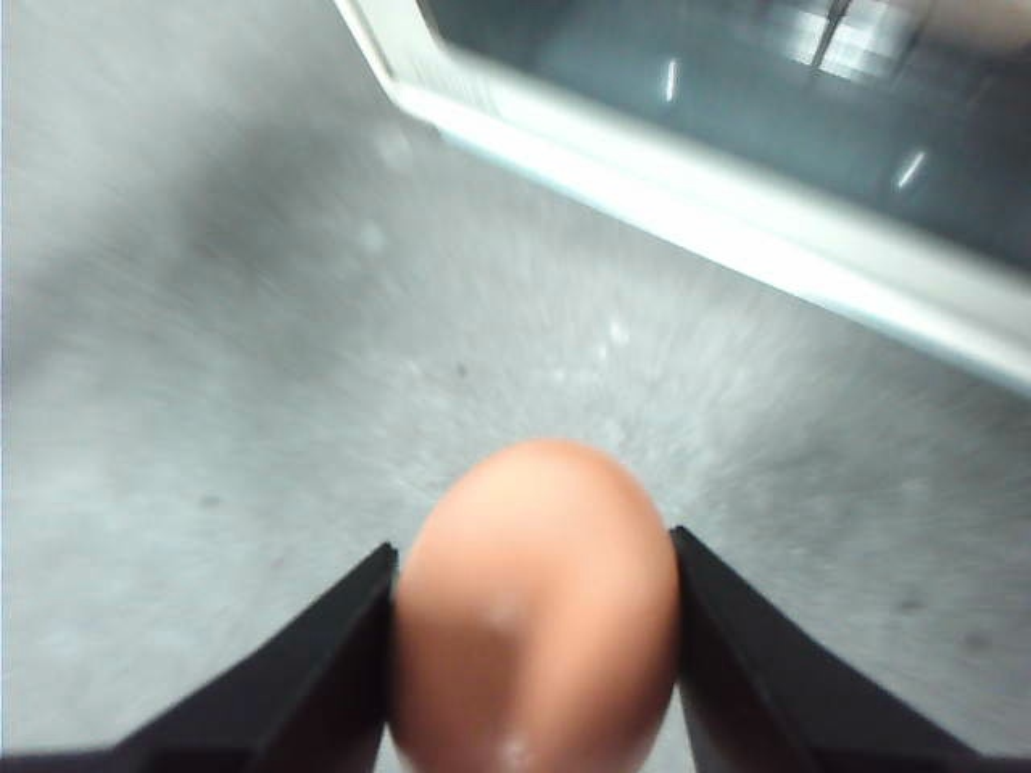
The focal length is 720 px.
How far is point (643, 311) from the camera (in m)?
0.308
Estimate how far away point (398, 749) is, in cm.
9.3
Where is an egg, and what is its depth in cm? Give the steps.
Position in the image: (538, 591)
Edges: (395, 606), (677, 606)
Apparent size = 677 - 395 = 282 px
Real size ~ 3.7 cm
Distance from the camera = focal length * real size / apparent size = 720 * 3.7 / 282 = 9.4 cm
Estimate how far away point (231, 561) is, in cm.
30.9
